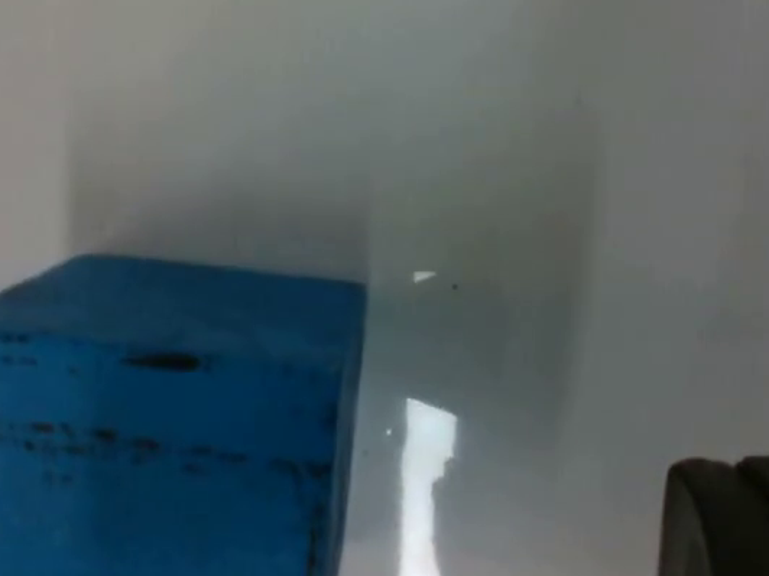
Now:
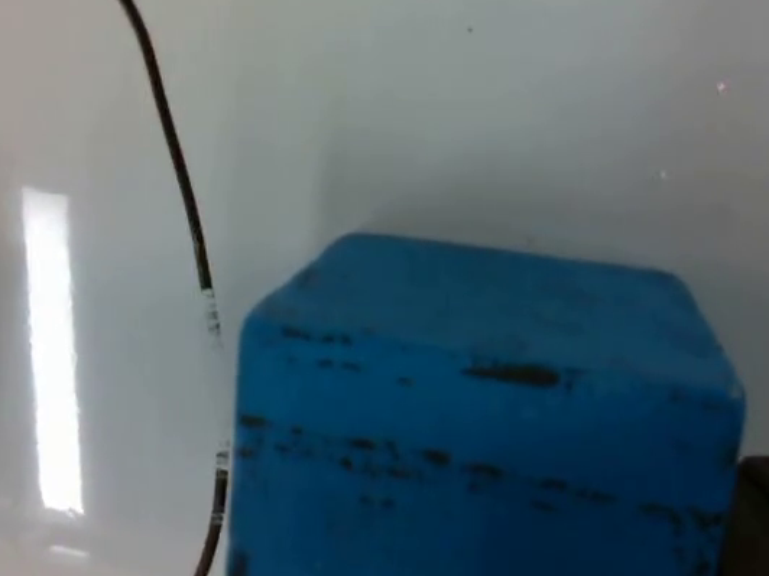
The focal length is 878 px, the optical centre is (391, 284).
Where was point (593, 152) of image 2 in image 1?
[56, 199]
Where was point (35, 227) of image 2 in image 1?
out of view
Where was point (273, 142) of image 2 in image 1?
out of view
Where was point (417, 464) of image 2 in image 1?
moved
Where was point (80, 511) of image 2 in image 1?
out of view
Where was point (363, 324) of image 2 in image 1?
moved
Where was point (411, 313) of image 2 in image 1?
moved
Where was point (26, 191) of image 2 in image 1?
out of view
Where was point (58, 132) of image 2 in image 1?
out of view
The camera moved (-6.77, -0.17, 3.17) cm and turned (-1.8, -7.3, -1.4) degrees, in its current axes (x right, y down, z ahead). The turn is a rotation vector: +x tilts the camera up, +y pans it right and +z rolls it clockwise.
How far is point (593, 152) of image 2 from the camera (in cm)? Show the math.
Same point in image 1: (56, 199)
Lens distortion: small
Corrected for the turn = (56, 199) rotated by (1.8, 7.3, 1.4) degrees = (180, 168)
Shift in x = 180 − 593 = -413 px
Pixels from centre = 180 − 391 = -211 px
Depth = (focal length × move right − pixels from centre × move ahead) ÷ shift = (878 × (-6.77) − (-211) × 3.17) ÷ (-413) = (-5944.06 − (-668.87)) ÷ (-413) = -5275.19 ÷ (-413) = 12.8 cm
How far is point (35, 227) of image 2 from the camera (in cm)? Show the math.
Same point in image 1: out of view, so can't triangulate
Depth by eye ≈ 15.0 cm
